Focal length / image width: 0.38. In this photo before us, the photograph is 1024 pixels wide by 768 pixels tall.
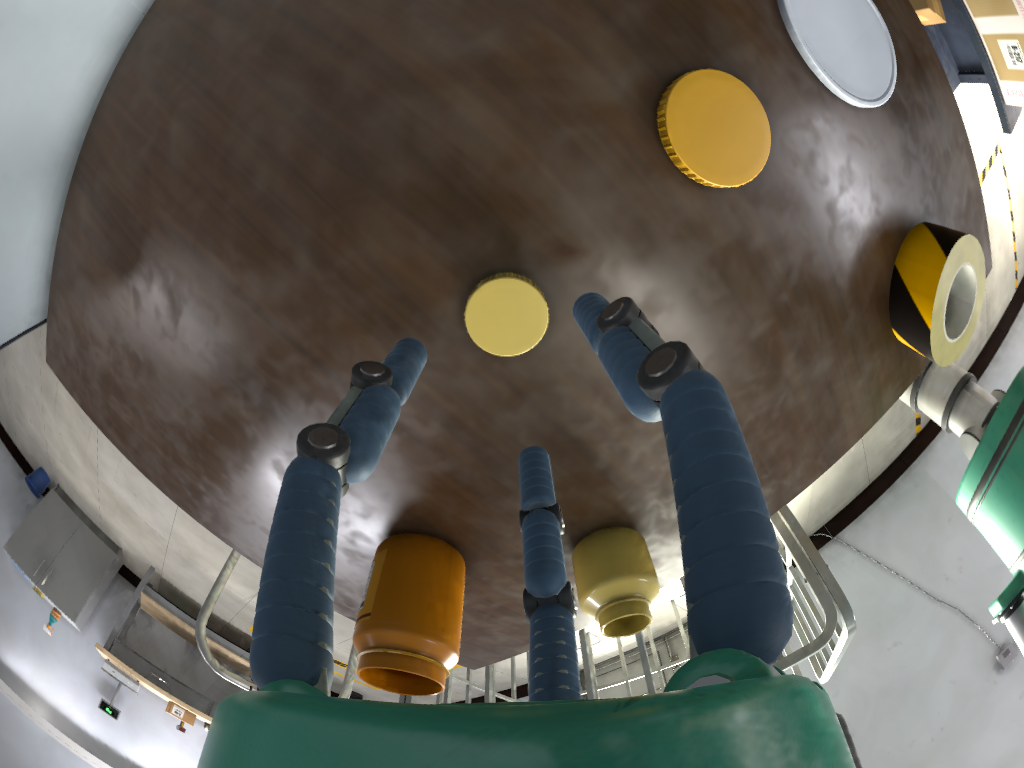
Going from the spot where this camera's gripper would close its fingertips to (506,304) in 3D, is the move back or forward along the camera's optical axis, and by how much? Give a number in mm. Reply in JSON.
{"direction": "forward", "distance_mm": 83}

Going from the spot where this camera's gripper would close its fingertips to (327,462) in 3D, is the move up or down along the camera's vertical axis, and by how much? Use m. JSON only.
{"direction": "down", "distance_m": 0.017}

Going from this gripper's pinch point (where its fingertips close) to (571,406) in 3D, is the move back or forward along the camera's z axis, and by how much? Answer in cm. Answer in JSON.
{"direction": "forward", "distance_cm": 13.7}

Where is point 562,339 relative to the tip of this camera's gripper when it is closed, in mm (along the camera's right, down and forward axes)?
(36, -34, 111)

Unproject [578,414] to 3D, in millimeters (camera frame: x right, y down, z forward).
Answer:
(53, 24, 308)

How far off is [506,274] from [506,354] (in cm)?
5.5

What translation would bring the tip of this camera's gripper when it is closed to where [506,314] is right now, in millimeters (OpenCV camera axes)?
(-4, -48, 86)

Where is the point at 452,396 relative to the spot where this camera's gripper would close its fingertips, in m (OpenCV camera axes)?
(-0.046, 0.007, 0.131)

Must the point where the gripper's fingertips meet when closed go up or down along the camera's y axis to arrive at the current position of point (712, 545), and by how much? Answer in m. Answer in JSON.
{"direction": "down", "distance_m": 0.021}

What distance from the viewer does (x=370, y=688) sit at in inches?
97.44

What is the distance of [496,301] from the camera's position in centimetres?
24.9

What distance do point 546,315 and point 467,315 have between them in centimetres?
5.2

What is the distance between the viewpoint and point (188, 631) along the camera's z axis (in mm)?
1780

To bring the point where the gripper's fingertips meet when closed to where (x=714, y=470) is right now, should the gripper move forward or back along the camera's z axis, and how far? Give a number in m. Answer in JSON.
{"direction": "back", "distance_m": 0.111}

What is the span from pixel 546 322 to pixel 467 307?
5.3cm

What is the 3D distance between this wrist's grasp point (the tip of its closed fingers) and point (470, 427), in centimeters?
15.2

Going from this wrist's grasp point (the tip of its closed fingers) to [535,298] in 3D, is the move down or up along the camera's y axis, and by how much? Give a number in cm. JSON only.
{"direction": "up", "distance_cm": 5.8}

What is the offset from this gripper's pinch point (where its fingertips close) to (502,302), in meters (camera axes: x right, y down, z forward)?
(-0.006, -0.055, 0.082)

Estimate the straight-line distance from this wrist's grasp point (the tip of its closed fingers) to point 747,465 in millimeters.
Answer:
118

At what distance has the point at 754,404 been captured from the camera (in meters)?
0.308
